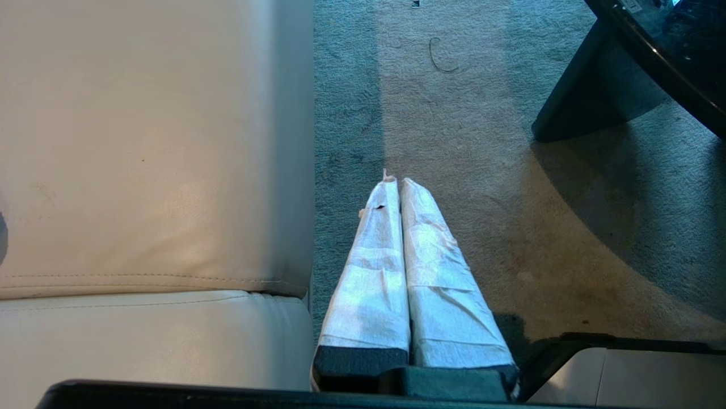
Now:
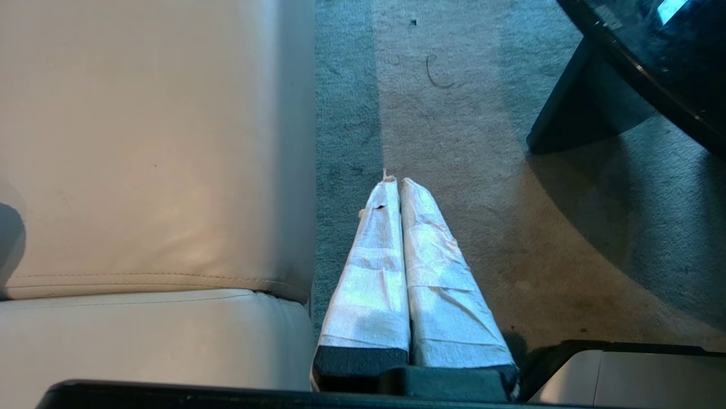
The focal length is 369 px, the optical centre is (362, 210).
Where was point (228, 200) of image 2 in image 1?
[221, 197]
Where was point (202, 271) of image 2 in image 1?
[194, 272]
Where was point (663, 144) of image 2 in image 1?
[672, 131]
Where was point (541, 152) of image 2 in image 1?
[546, 140]
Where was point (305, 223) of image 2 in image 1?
[303, 217]
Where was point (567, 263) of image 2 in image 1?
[570, 254]
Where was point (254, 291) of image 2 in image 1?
[249, 291]
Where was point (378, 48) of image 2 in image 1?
[379, 30]
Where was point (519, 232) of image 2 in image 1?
[522, 222]
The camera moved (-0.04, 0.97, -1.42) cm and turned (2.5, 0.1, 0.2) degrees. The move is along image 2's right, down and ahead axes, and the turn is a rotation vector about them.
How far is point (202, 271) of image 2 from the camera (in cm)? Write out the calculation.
Match in image 1: (194, 272)
Lens distortion: small
Without the rotation = (194, 272) rotated by (-2.5, -0.1, -0.2) degrees = (192, 289)
Parallax in y = 289 - 271 = 18 px
Pixels from centre = 289 - 210 = 79 px
Depth = (focal length · move down - pixels from centre · move ahead) / parallax = (369 · 0.97 - 79 · (-1.42)) / 18 = (357.93 - (-112.18)) / 18 = 470.11 / 18 = 26.1 cm
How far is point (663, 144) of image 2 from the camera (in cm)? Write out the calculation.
Match in image 1: (672, 131)
Lens distortion: small
Without the rotation = (672, 131) rotated by (-2.5, -0.1, -0.2) degrees = (668, 147)
Parallax in x = 668 - 663 = 5 px, too small to triangulate
Estimated depth ≈ 73.4 cm
